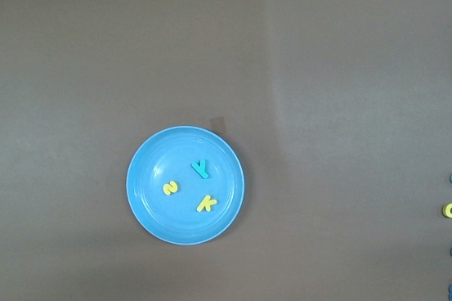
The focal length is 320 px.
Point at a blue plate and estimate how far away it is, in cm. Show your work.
Location: (151, 221)
Opposite edges: (126, 185), (244, 185)
Span in pixels = 244 - 126 = 118 px
Actual span ≈ 19.9 cm
Distance from the camera = focal length · actual span / span in pixels = 320 · 19.9 / 118 = 54.0 cm
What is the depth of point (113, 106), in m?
0.550
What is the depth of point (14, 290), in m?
0.585
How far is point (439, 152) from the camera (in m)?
0.526
